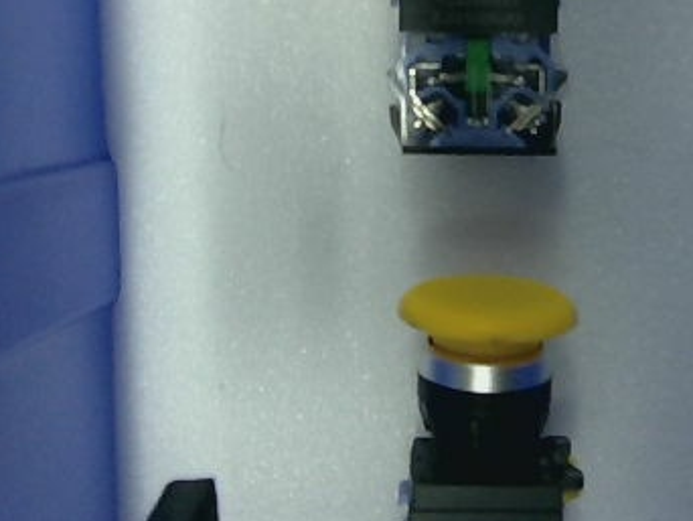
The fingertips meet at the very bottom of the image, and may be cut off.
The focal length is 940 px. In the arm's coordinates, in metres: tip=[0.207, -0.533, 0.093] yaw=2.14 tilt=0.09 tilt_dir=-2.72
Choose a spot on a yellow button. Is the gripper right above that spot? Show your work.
Yellow button: pixel (479, 317)
Going straight down, the gripper lands at: (500, 432)
Offset right in the picture ≈ -0.004 m
Offset up in the picture ≈ 0.025 m
Picture right, in the arm's axes = (cos(yaw), sin(yaw)) = (cos(2.14), sin(2.14)) = (-0.539, 0.842)
Picture up, in the arm's axes = (-sin(yaw), cos(yaw)) = (-0.842, -0.539)
Move = offset right × picture right + offset up × picture up = -0.004 × (-0.539, 0.842) + 0.025 × (-0.842, -0.539) = (-0.019, -0.017) m
Goal = tip + move = (0.207, -0.533) + (-0.019, -0.017) = (0.188, -0.550) m
Distance to move = √((-0.019)² + (-0.017)²) = 0.025 m
Lined up (within 0.02 m)? 0.025 ≥ 0.02, so no
